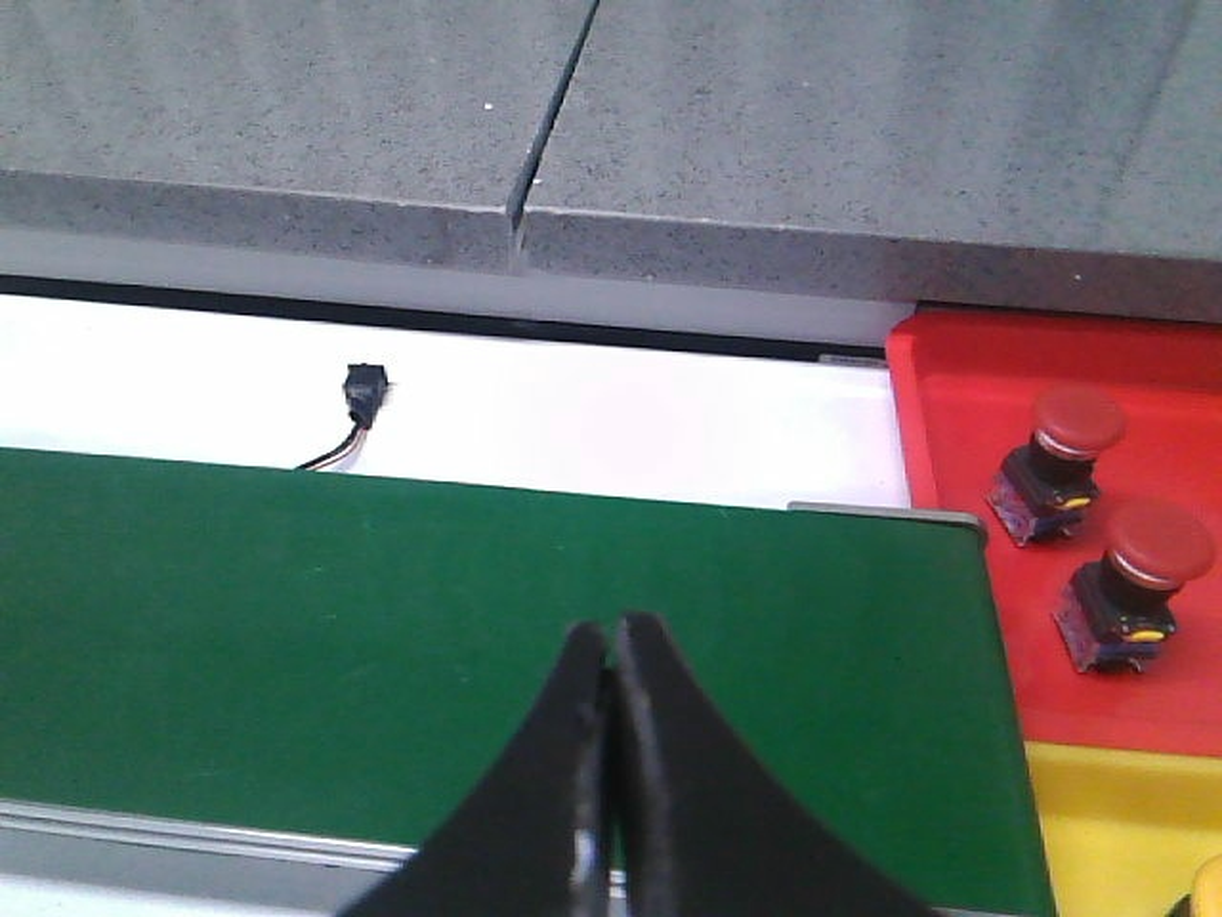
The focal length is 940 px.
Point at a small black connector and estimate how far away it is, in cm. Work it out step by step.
Location: (367, 383)
Opposite edges: (366, 365), (366, 428)
Apparent size = 428 - 365 = 63 px
Physical size ~ 3.6 cm
Distance = focal length * physical size / apparent size = 940 * 3.6 / 63 = 53.7 cm
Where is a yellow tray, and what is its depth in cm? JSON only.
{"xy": [1131, 820], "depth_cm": 36.1}
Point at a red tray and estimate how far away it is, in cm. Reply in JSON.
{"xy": [969, 371], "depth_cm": 53.1}
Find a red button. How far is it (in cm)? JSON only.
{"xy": [1079, 419], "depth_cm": 40.7}
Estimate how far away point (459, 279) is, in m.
0.546
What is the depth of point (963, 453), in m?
0.499
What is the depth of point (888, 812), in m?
0.300
